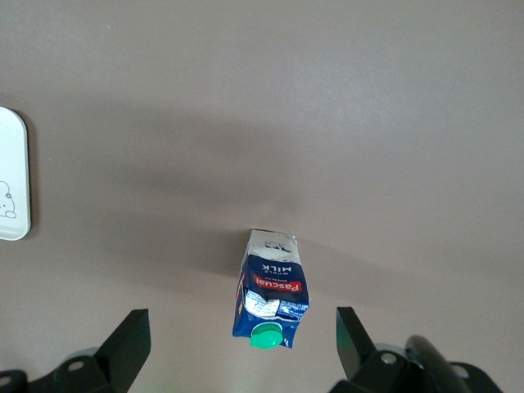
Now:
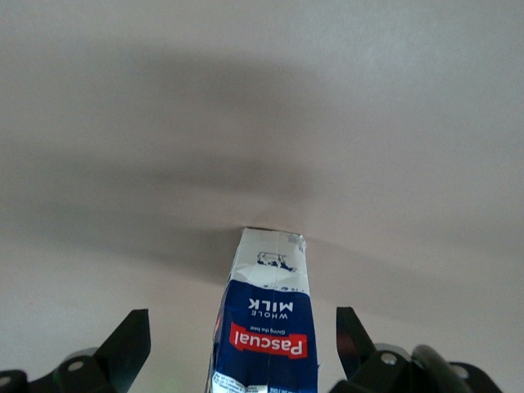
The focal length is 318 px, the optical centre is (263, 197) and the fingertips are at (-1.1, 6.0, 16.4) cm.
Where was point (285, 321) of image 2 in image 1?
[286, 276]
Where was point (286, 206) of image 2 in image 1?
[284, 214]
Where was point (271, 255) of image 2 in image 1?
[274, 243]
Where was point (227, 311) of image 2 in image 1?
[249, 269]
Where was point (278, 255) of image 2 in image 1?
[279, 244]
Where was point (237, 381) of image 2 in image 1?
[261, 296]
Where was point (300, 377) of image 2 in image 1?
[298, 299]
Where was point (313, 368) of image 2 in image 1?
[305, 296]
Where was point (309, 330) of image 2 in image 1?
[302, 281]
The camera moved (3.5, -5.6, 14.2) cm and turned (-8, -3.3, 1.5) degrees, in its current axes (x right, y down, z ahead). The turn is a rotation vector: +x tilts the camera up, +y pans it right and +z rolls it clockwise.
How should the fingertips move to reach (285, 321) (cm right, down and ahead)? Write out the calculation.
Match in image 1: (286, 276)
Lens distortion: small
Without the rotation = (286, 276) rotated by (8, 3.3, -1.5) degrees = (305, 230)
Parallax in y = 230 - 321 = -91 px
Pixels from centre = 230 - 197 = 33 px
Depth = (focal length · move down - pixels from centre · move ahead) / parallax = (318 · (-5.6) - 33 · 14.2) / (-91) = (-1780.8 - 468.6) / (-91) = -2249.4 / (-91) = 24.7 cm
Right of the camera = (x - centre x) · depth / focal length = (285 - 263) · 24.7 / 318 = 1.7 cm
Down from the camera = (y - centre y) · depth / focal length = (321 - 197) · 24.7 / 318 = 9.6 cm
From the fingertips = (right, down, depth) - fingertips = (1.7, 9.6, 24.7) - (-1.1, 6.0, 16.4) = (2.8, 3.6, 8.3) cm
Between the fingers? no
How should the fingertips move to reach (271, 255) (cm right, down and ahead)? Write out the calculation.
Match in image 1: (274, 243)
Lens distortion: small
Without the rotation = (274, 243) rotated by (8, 3.3, -1.5) degrees = (293, 198)
Parallax in y = 198 - 255 = -57 px
Pixels from centre = 198 - 197 = 1 px
Depth = (focal length · move down - pixels from centre · move ahead) / parallax = (318 · (-5.6) - 1 · 14.2) / (-57) = (-1780.8 - 14.2) / (-57) = -1795 / (-57) = 31.5 cm
Right of the camera = (x - centre x) · depth / focal length = (271 - 263) · 31.5 / 318 = 0.8 cm
Down from the camera = (y - centre y) · depth / focal length = (255 - 197) · 31.5 / 318 = 5.7 cm
From the fingertips = (right, down, depth) - fingertips = (0.8, 5.7, 31.5) - (-1.1, 6.0, 16.4) = (1.9, -0.3, 15.1) cm
Between the fingers? no
